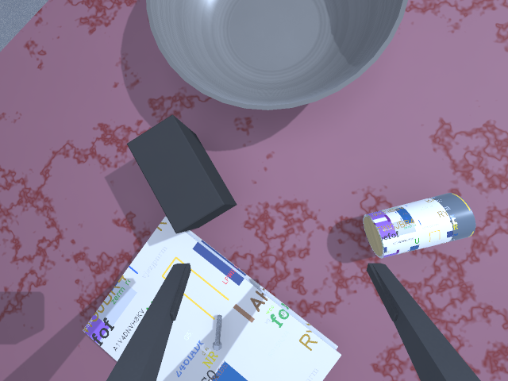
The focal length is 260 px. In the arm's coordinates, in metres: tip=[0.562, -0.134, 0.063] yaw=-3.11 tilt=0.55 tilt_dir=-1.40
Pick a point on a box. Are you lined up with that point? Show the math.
Box: pixel (181, 175)
Where the gripper would land: (279, 244)
Gap right in the picture ~ -0.064 m
Gap up in the picture ~ 0.053 m
Picture right, in the arm's axes = (cos(yaw), sin(yaw)) = (cos(-3.11), sin(-3.11)) = (-1.000, -0.032)
Picture up, in the arm's axes = (-sin(yaw), cos(yaw)) = (0.032, -1.000)
Move = gap right * picture right + gap up * picture up = -0.064 * (-1.000, -0.032) + 0.053 * (0.032, -1.000) = (0.066, -0.051) m
New position = tip + move = (0.562, -0.134) + (0.066, -0.051) = (0.628, -0.185) m
Distance to move = sqrt(0.066**2 + (-0.051)**2) = 0.083 m
Lined up (within 0.02 m)? 0.083 >= 0.02, so no
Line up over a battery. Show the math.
Battery: pixel (419, 225)
Where the gripper would land: (279, 244)
Gap right in the picture ~ 0.094 m
Gap up in the picture ~ 0.018 m
Picture right, in the arm's axes = (cos(yaw), sin(yaw)) = (cos(-3.11), sin(-3.11)) = (-1.000, -0.032)
Picture up, in the arm's axes = (-sin(yaw), cos(yaw)) = (0.032, -1.000)
Move = gap right * picture right + gap up * picture up = 0.094 * (-1.000, -0.032) + 0.018 * (0.032, -1.000) = (-0.093, -0.021) m
New position = tip + move = (0.562, -0.134) + (-0.093, -0.021) = (0.469, -0.155) m
Distance to move = sqrt((-0.093)**2 + (-0.021)**2) = 0.095 m
Lined up before moving (within 0.02 m)? 0.095 >= 0.02, so no
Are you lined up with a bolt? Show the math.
Bolt: pixel (218, 329)
Where the gripper would land: (279, 244)
Gap right in the picture ~ -0.047 m
Gap up in the picture ~ -0.062 m
Picture right, in the arm's axes = (cos(yaw), sin(yaw)) = (cos(-3.11), sin(-3.11)) = (-1.000, -0.032)
Picture up, in the arm's axes = (-sin(yaw), cos(yaw)) = (0.032, -1.000)
Move = gap right * picture right + gap up * picture up = -0.047 * (-1.000, -0.032) + (-0.062) * (0.032, -1.000) = (0.045, 0.064) m
New position = tip + move = (0.562, -0.134) + (0.045, 0.064) = (0.607, -0.070) m
Distance to move = sqrt(0.045**2 + 0.064**2) = 0.078 m
Lined up (within 0.02 m)? 0.078 >= 0.02, so no
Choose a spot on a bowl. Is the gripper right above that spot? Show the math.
Bowl: pixel (272, 46)
Where the gripper would land: (279, 244)
Gap right in the picture ~ -0.003 m
Gap up in the picture ~ 0.168 m
Picture right, in the arm's axes = (cos(yaw), sin(yaw)) = (cos(-3.11), sin(-3.11)) = (-1.000, -0.032)
Picture up, in the arm's axes = (-sin(yaw), cos(yaw)) = (0.032, -1.000)
Move = gap right * picture right + gap up * picture up = -0.003 * (-1.000, -0.032) + 0.168 * (0.032, -1.000) = (0.008, -0.168) m
New position = tip + move = (0.562, -0.134) + (0.008, -0.168) = (0.570, -0.302) m
Distance to move = sqrt(0.008**2 + (-0.168)**2) = 0.168 m
Lined up (within 0.02 m)? 0.168 >= 0.02, so no
